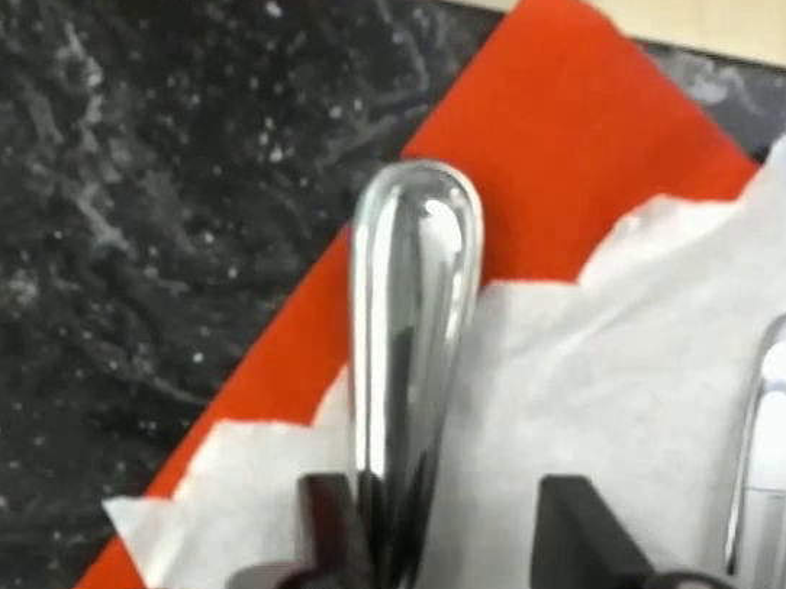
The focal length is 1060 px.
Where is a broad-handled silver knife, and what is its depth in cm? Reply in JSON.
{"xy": [414, 293], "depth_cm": 16.9}
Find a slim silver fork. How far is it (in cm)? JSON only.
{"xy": [775, 422], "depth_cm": 18.3}
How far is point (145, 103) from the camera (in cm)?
17.2
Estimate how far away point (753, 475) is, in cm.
18.3
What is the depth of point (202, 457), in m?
0.174
